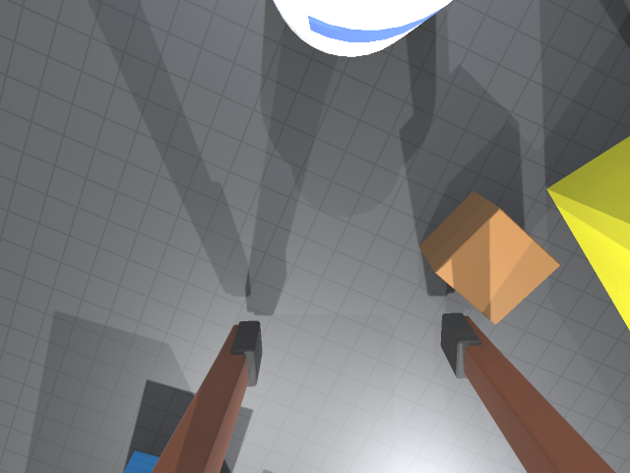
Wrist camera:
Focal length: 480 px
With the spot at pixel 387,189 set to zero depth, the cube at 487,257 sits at -21mm.
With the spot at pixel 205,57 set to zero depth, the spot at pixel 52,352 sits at 30mm.
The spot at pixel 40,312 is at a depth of 173mm.
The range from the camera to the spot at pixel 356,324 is 173mm.
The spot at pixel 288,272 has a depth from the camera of 167mm.
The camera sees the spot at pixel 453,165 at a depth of 156mm.
